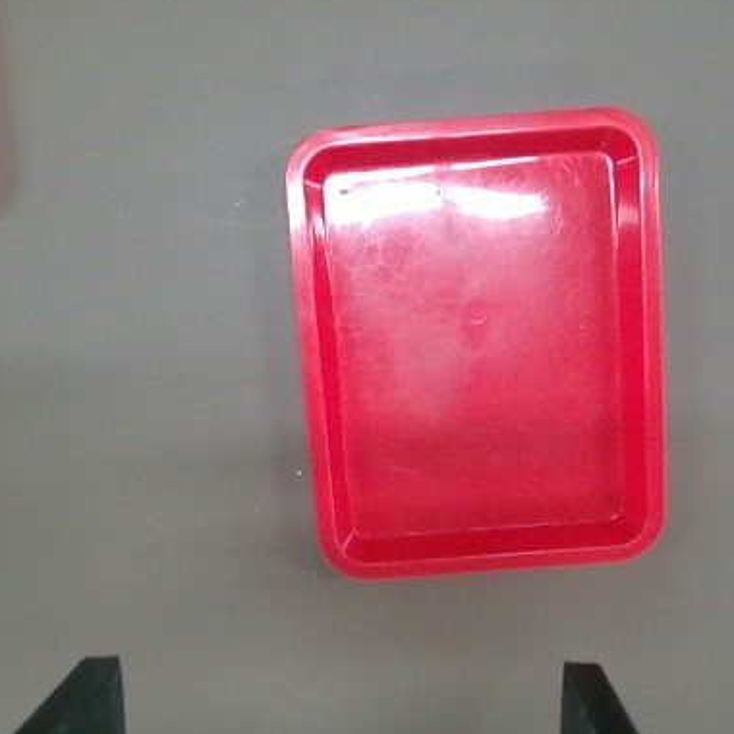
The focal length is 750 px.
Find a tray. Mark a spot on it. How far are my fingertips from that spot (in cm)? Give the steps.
Where the fingertips would meet: pixel (349, 679), depth ≈ 16.4 cm
Tray: pixel (478, 254), depth ≈ 56.3 cm
Forward = object depth - fingertip depth = 56.3 - 16.4 = 39.9 cm
Right of the fingertips ≈ 7.0 cm
Down from the fingertips ≈ -17.5 cm
Distance = sqrt(forward^2 + right^2 + down^2) = sqrt(39.9^2 + 7.0^2 + (-17.5)^2) = 44.1 cm
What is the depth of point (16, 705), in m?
0.620
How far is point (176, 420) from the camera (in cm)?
58.3
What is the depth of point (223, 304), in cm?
56.9
